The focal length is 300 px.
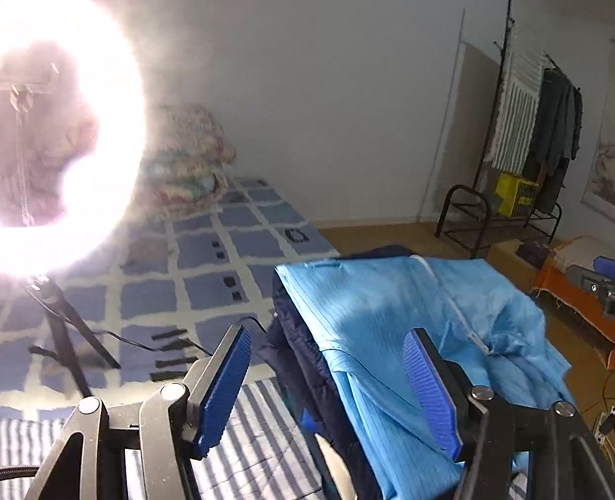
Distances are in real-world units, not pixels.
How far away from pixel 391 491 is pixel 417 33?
1953 mm

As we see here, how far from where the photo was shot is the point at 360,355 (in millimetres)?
209

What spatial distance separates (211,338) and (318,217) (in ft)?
4.281

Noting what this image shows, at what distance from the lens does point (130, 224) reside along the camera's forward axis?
79.0cm

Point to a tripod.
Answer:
[68, 343]

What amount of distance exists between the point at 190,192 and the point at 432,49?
162.9 cm

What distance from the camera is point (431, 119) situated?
1694 millimetres

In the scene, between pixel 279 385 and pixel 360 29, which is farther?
pixel 360 29

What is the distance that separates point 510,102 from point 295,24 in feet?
4.192

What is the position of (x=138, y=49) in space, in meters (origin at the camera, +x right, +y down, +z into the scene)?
(-0.717, -0.834, 0.915)

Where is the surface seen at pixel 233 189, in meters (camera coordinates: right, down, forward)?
(-0.293, -0.241, 1.167)

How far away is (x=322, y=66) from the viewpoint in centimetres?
128.9

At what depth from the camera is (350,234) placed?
1.750 m

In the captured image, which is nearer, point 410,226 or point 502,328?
point 502,328

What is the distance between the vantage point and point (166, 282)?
591 mm

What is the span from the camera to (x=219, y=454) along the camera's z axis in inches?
11.45

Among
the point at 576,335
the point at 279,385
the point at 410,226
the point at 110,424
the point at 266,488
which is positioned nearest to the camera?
the point at 110,424

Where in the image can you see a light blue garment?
[403, 333]

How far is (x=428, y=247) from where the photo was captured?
68.22 inches

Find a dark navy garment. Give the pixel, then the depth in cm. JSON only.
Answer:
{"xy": [304, 362], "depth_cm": 25.0}
